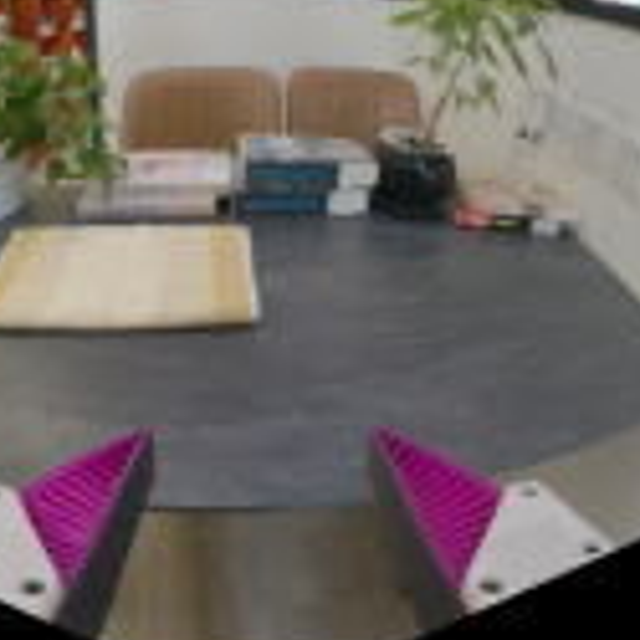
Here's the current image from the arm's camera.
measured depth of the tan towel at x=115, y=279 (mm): 480
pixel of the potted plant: x=17, y=110
